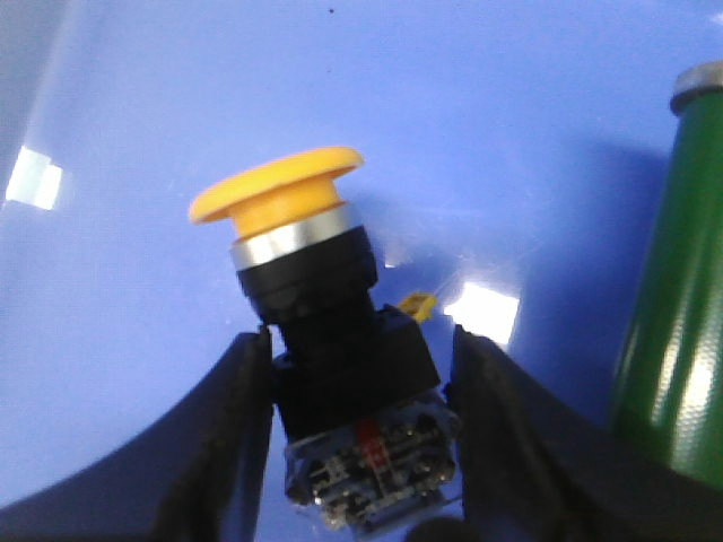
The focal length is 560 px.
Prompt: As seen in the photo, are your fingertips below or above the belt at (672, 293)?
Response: The fingertips appear below the belt at (672, 293) in the photo.

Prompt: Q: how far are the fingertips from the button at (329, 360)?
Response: 0.018 meters in a straight line.

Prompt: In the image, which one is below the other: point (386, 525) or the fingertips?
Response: Point (386, 525) appears below the fingertips in the image.

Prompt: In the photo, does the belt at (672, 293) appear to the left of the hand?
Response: No

